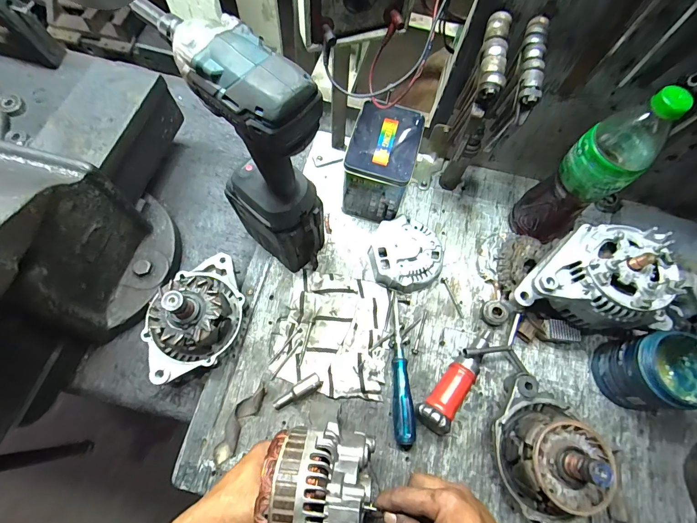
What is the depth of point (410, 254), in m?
0.52
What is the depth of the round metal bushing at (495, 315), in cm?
52.2
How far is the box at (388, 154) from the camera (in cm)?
54.2
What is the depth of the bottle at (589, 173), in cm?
46.4
